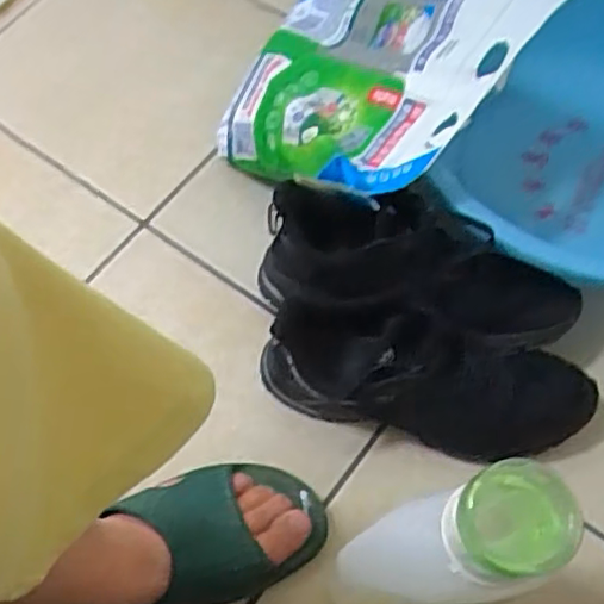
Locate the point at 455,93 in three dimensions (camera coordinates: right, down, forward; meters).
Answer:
(0.123, -0.167, 0.637)

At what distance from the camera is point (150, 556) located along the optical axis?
21.39 inches

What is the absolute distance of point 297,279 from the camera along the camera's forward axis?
2.186 feet

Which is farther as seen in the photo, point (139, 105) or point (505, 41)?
point (139, 105)

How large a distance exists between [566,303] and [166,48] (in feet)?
1.811

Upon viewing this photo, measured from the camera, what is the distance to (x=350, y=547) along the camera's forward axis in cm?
47.7

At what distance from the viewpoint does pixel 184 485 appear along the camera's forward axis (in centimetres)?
62.5

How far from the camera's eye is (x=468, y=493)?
0.414m

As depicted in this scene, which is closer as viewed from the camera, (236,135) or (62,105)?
(236,135)

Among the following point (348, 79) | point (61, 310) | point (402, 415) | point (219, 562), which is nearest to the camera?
point (61, 310)

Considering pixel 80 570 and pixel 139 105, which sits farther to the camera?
pixel 139 105

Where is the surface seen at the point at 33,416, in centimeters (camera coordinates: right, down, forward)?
(-11.0, 4.7, 31.6)

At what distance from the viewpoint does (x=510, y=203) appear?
74.5 centimetres

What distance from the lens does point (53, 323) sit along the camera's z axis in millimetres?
297

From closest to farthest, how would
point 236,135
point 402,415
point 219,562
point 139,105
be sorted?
point 219,562, point 402,415, point 236,135, point 139,105

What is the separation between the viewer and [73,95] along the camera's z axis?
89.5 cm

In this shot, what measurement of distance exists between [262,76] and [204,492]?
0.412 m

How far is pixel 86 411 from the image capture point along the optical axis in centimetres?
34.4

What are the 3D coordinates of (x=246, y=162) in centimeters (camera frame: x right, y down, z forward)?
(-5.6, -14.0, 78.6)

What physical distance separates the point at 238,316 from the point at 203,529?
0.207 m

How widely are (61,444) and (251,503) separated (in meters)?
0.307

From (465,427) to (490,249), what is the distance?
0.146 metres

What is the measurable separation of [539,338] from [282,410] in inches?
8.78
